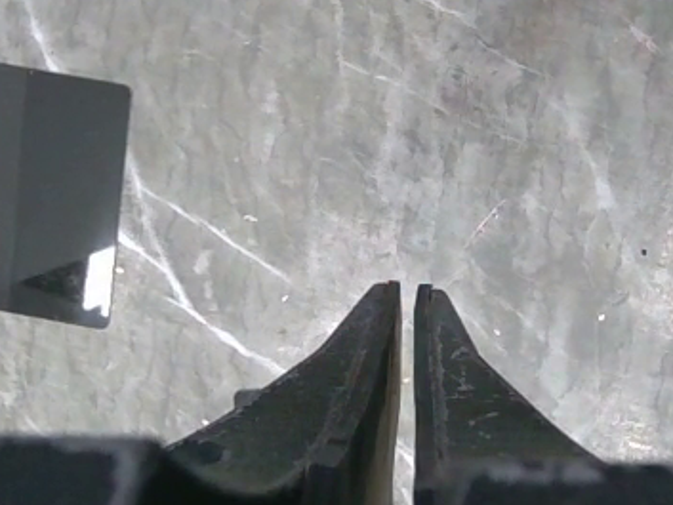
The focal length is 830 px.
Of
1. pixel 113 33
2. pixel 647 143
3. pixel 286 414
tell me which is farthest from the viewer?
pixel 113 33

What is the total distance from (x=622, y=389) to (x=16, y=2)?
0.24 metres

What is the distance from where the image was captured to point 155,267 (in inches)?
11.55

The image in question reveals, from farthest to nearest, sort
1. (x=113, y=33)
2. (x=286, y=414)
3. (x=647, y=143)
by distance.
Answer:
(x=113, y=33) → (x=647, y=143) → (x=286, y=414)

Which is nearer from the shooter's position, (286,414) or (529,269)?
(286,414)

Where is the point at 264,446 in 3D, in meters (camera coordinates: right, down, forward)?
(-0.007, 0.018, 0.080)

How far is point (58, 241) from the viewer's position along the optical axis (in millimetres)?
296

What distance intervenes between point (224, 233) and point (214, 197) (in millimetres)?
13

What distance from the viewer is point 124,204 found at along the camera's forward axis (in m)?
0.29

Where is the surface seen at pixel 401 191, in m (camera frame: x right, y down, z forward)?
(0.022, -0.020, 0.273)

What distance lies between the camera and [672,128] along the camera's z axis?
25.4cm

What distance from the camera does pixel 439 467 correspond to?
0.07 meters

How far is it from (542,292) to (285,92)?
10.9 centimetres

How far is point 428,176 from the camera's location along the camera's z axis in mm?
270

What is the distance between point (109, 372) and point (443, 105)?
15.1 centimetres

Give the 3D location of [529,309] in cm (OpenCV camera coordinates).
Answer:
(6.6, 1.9, 27.6)

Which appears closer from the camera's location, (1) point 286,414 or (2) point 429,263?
(1) point 286,414

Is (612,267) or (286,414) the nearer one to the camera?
(286,414)

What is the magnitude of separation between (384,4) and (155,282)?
4.83 inches

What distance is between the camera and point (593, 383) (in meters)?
0.28

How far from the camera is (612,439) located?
282 millimetres

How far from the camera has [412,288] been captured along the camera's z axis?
0.921 ft
